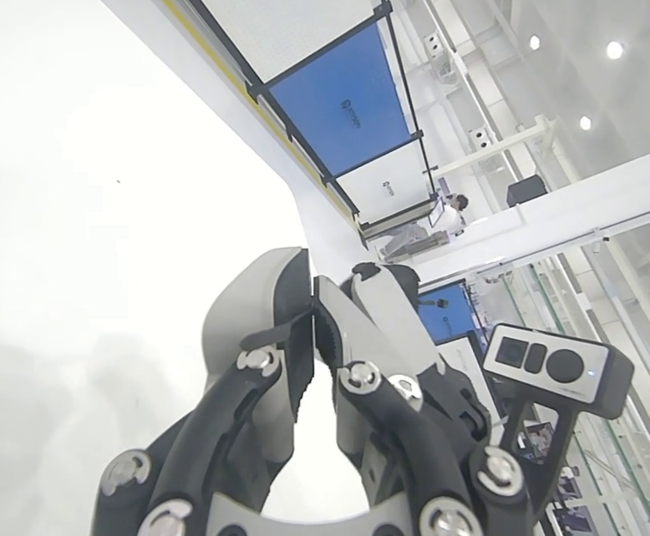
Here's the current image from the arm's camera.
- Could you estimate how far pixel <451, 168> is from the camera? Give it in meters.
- 4.4m
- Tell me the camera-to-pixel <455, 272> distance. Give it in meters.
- 3.4m
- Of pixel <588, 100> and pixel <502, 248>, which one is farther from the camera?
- pixel <588, 100>
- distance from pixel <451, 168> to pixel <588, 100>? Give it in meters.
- 1.4m
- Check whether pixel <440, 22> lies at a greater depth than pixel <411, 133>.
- yes
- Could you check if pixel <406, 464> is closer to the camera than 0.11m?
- yes
